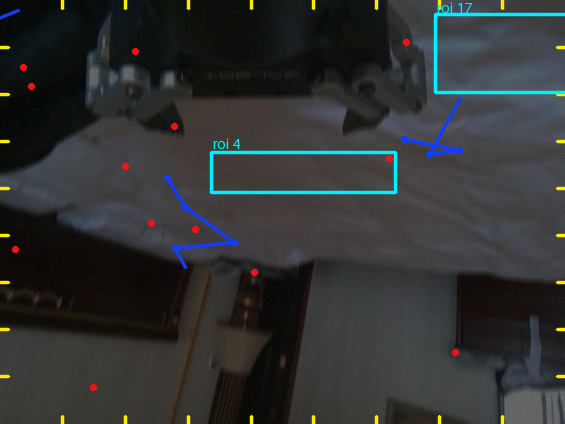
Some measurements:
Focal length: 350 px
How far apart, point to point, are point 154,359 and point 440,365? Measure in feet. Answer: 7.6 ft
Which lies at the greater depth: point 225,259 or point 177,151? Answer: point 225,259
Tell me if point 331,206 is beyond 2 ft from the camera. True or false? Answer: true
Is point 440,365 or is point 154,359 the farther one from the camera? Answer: point 440,365
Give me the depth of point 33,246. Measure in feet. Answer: 5.6 ft
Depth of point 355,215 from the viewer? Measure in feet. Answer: 3.4 ft
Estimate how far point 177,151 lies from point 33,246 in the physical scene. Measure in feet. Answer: 4.4 ft
